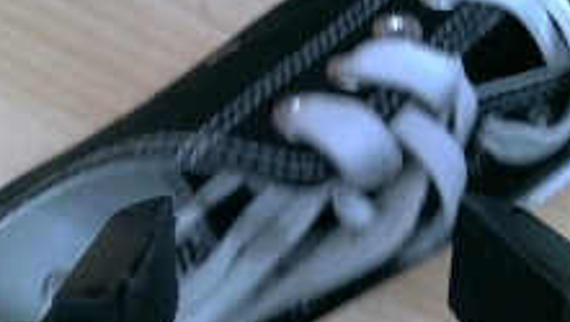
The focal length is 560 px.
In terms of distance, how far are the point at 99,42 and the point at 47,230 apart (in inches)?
2.36

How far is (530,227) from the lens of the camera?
8.7cm

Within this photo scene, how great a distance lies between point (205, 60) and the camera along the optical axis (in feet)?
0.543

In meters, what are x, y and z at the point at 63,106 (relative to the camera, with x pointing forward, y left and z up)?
(0.163, 0.065, 0.016)

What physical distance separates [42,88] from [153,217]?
91 mm

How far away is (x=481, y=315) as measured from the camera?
9.1 cm

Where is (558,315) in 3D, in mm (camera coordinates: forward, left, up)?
(70, -34, -19)

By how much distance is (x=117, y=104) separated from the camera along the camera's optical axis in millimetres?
166

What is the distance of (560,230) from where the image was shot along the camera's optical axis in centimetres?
19.3

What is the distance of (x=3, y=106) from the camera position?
0.525 feet

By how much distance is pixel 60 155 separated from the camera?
0.158m

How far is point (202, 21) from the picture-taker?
0.559ft

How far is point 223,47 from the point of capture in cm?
16.9

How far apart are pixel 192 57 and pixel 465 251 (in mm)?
105

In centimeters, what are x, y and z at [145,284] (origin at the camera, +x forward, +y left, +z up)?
(7.7, 1.9, -1.7)

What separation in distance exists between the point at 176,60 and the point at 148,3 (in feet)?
0.060

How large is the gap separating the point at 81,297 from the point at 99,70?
11.2 centimetres
